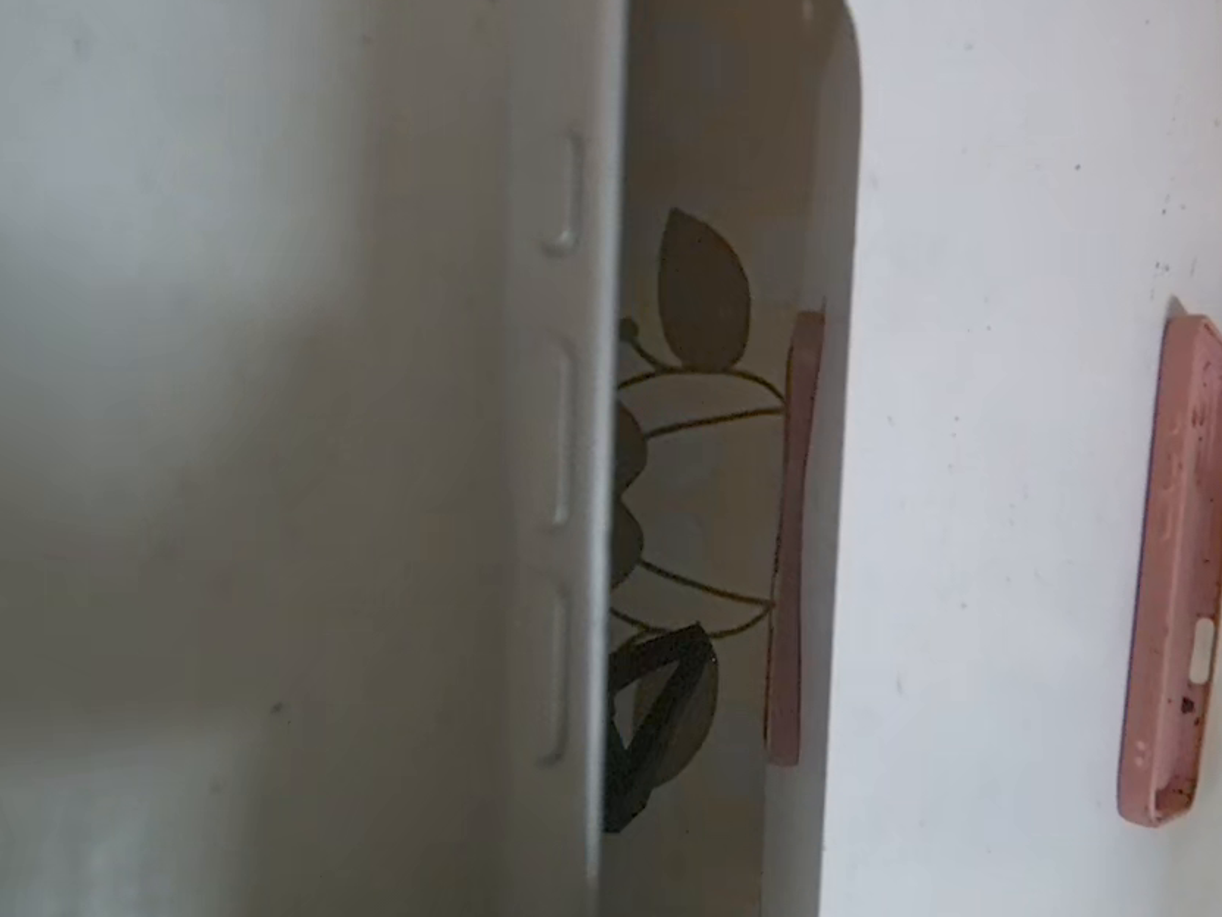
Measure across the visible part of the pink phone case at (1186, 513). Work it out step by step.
Real span ~ 15.6 cm
Opposite edges: (1155, 824), (1207, 318)
Apparent span = sqrt((1207 - 1155)**2 + (824 - 318)**2) = 509 px
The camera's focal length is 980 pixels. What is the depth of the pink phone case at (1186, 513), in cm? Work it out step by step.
Depth = focal length * real span / apparent span = 980 * 15.6 / 509 = 30.0 cm
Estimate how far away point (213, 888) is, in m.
0.073
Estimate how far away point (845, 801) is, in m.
0.153
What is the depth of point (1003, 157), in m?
0.186
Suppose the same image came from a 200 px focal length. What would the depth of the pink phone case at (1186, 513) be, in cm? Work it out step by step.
Depth = focal length * real span / apparent span = 200 * 15.6 / 509 = 6.1 cm
